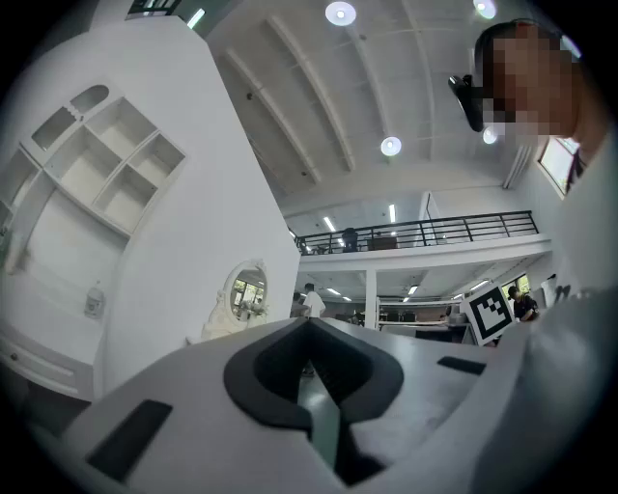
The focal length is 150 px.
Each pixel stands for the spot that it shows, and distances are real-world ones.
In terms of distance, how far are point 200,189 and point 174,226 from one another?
0.390m

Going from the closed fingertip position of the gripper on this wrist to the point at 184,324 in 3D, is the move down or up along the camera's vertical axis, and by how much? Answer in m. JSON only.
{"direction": "down", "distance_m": 0.528}

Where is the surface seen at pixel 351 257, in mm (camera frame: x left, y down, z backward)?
(-1162, 257, -3779)

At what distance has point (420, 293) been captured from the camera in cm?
440.2

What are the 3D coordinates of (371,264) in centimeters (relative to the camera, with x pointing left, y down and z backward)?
(-157.1, 43.4, -345.6)

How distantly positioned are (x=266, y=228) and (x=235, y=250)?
0.534 meters

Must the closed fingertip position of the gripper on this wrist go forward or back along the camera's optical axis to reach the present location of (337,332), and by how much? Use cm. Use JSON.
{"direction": "back", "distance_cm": 3.0}

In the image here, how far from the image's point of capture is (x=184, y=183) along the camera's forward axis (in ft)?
2.974

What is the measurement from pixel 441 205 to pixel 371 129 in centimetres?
326.5

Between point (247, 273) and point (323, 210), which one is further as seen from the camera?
point (323, 210)

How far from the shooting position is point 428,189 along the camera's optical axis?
3.747 m

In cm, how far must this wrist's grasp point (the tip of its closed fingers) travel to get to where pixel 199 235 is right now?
128.2

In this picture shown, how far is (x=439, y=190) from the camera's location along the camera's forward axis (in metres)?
3.516

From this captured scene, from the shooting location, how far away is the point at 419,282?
3.842 meters

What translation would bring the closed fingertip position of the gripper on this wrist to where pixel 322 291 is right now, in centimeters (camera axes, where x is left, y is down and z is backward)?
(-57.8, 183.4, -590.9)

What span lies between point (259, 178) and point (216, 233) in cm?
92.4

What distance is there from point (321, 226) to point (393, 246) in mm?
3391

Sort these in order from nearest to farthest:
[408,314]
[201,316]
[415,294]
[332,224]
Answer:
1. [201,316]
2. [408,314]
3. [415,294]
4. [332,224]

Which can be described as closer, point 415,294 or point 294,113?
point 294,113

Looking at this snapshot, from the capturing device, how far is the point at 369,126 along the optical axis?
3.704 meters

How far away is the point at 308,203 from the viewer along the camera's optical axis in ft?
18.786

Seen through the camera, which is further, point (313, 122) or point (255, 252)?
point (313, 122)

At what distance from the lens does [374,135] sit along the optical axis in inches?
153.44

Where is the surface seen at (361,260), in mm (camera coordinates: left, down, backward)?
(-1376, 325, -3627)

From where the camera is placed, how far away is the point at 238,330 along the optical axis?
3.951ft

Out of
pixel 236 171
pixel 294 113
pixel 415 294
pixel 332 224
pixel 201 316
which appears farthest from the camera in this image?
pixel 332 224

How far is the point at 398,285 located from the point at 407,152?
458.7cm
